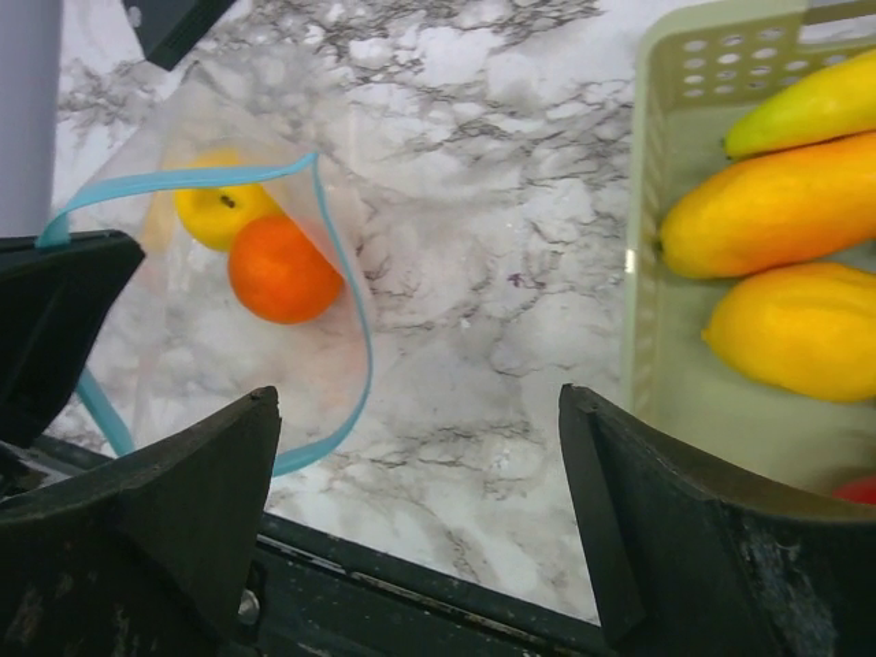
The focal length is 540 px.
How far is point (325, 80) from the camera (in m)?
0.410
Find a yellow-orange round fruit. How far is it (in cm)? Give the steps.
Pixel: (281, 279)
Edges: (239, 230), (315, 317)
Apparent size = √((315 − 239)² + (317 − 230)²) = 116 px
Physical size ≈ 7.4 cm
Distance = focal length × physical size ÷ apparent size = 540 × 7.4 ÷ 116 = 34.4 cm
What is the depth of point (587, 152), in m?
0.329
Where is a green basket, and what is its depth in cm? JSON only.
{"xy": [713, 58], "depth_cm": 24.9}
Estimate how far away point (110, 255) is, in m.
0.208
